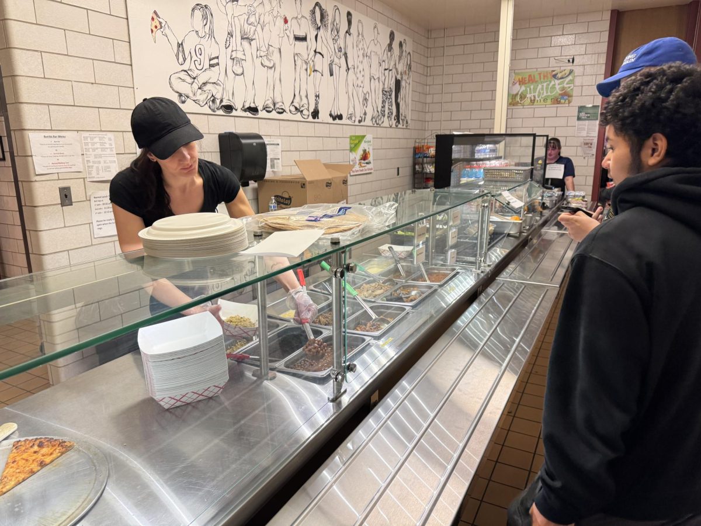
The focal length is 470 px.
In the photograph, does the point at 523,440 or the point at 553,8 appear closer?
the point at 523,440

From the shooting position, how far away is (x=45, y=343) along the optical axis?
2.44 ft

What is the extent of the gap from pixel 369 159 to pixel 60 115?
399 centimetres

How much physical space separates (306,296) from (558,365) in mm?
883

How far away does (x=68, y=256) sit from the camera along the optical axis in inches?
113

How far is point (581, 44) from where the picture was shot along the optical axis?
6.60m

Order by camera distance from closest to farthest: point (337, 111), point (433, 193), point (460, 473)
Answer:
point (460, 473), point (433, 193), point (337, 111)

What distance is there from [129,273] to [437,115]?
7.31m

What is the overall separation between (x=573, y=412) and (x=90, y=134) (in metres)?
3.01

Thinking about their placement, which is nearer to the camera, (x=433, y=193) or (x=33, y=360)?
(x=33, y=360)

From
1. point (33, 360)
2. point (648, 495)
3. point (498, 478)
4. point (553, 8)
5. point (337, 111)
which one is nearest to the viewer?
point (33, 360)

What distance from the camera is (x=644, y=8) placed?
634cm

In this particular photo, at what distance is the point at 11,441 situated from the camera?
3.63 feet

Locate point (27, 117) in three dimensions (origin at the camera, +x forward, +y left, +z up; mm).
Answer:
(2572, 1768, 799)

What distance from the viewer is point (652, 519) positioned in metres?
1.02

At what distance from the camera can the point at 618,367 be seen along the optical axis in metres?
0.93

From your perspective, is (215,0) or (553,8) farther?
(553,8)

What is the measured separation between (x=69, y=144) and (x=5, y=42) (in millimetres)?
576

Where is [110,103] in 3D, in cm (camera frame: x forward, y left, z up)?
(297, 152, 101)

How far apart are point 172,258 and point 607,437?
3.67 feet

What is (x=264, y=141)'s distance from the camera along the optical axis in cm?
417

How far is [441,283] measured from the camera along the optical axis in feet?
8.16

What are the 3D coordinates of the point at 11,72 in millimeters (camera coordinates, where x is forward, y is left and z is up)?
(2521, 1818, 1024)
